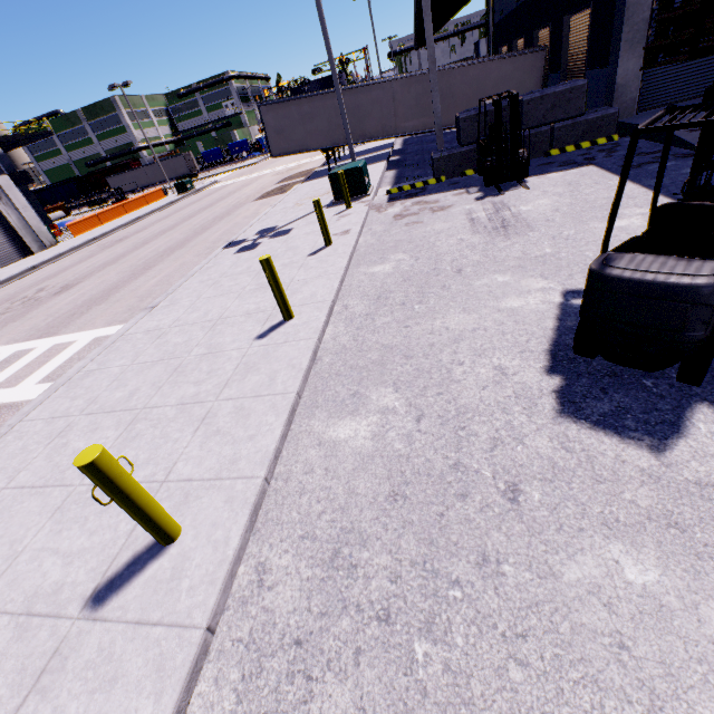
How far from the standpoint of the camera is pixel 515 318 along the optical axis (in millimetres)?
5094

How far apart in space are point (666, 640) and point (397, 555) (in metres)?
1.69

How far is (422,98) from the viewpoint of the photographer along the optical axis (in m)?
19.3

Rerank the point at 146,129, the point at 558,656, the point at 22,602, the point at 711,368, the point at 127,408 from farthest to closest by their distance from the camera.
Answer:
the point at 146,129 → the point at 127,408 → the point at 711,368 → the point at 22,602 → the point at 558,656

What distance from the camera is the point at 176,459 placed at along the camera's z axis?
425 cm

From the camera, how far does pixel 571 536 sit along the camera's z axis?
2.68 metres

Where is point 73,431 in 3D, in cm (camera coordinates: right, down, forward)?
(-422, 110, 531)

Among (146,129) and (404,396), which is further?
(146,129)

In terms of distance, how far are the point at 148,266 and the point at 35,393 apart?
848cm

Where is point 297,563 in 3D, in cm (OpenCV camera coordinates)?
(-51, 175, 303)

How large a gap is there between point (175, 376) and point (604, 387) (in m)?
5.97

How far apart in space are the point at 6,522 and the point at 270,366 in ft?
11.4

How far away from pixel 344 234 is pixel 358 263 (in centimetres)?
218

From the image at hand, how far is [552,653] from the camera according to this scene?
7.19 ft

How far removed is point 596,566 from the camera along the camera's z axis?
2.49 meters

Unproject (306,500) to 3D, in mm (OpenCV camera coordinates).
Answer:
(-500, 1411, 3514)

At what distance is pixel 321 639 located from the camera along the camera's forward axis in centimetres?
254

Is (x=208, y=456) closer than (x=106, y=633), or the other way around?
(x=106, y=633)

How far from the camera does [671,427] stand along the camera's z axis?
125 inches

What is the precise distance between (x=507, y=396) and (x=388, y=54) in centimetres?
8398

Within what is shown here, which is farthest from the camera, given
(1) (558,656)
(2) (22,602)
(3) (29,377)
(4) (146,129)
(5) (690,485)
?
(4) (146,129)

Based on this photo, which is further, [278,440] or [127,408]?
[127,408]

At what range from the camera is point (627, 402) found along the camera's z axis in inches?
138
